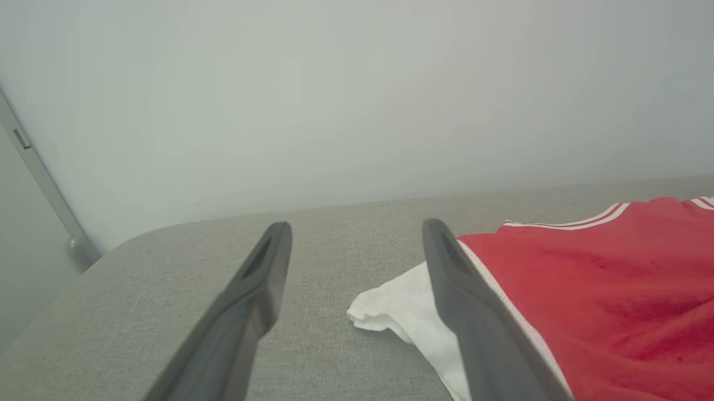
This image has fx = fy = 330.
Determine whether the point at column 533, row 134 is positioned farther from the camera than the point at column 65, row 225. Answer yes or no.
no

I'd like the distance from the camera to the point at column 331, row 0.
0.485 m

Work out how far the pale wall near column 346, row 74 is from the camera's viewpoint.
0.530 m

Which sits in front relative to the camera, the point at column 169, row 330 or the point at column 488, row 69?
the point at column 169, row 330

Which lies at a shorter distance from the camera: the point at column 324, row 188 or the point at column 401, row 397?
the point at column 401, row 397

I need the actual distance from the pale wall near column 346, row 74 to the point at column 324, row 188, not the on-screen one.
0.201 m

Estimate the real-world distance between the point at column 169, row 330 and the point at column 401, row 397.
0.198 m

